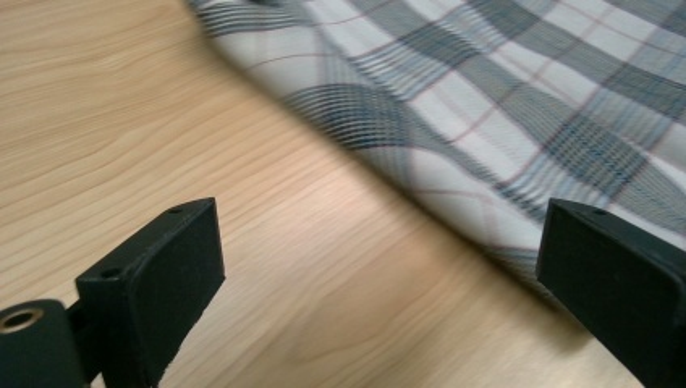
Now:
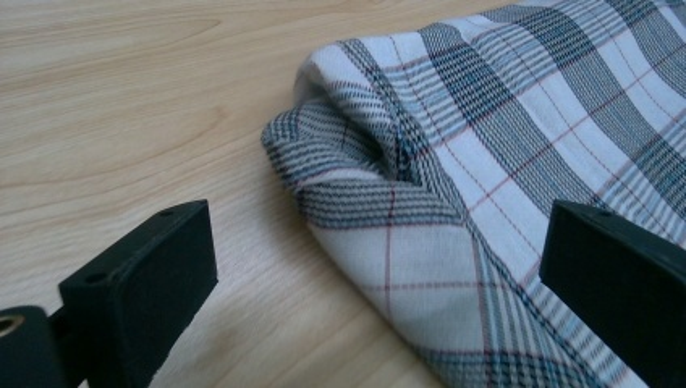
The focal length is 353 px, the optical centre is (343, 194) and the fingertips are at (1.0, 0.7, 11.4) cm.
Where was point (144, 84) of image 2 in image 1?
out of view
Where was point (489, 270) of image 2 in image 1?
[327, 49]
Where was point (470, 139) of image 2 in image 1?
out of view
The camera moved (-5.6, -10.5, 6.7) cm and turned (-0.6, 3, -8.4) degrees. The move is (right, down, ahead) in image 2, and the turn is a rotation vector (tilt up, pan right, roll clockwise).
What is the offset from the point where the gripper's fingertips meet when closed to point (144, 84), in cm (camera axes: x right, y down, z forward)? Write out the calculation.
Same point in image 1: out of view, so can't triangulate
Estimated depth ≈ 15.4 cm
Right of the camera = (x − centre x) × depth ÷ focal length = (144 − 343) × 15.4 ÷ 353 = -8.7 cm
Down from the camera = (y − centre y) × depth ÷ focal length = (84 − 194) × 15.4 ÷ 353 = -4.8 cm
From the fingertips = (right, down, depth) − fingertips = (-8.7, -4.8, 15.4) − (1.0, 0.7, 11.4) = (-9.7, -5.5, 4.0) cm
Would the fingertips close on that exact spot? no
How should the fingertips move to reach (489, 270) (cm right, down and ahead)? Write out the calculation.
Same point in image 1: (327, 49)
Lens distortion: small
With the camera's turn undone = (327, 49) rotated by (0.6, -3, 8.4) degrees = (330, 42)
Shift in y = 42 − 270 = -228 px
Pixels from centre = 42 − 194 = -152 px
Depth = (focal length × move down − pixels from centre × move ahead) ÷ shift = (353 × (-10.5) − (-152) × 6.7) ÷ (-228) = (-3706.5 − (-1018.4)) ÷ (-228) = -2688.1 ÷ (-228) = 11.8 cm
Right of the camera = (x − centre x) × depth ÷ focal length = (489 − 343) × 11.8 ÷ 353 = 4.9 cm
Down from the camera = (y − centre y) × depth ÷ focal length = (270 − 194) × 11.8 ÷ 353 = 2.5 cm
From the fingertips = (right, down, depth) − fingertips = (4.9, 2.5, 11.8) − (1.0, 0.7, 11.4) = (3.9, 1.8, 0.4) cm
Would the fingertips close on that exact spot? no
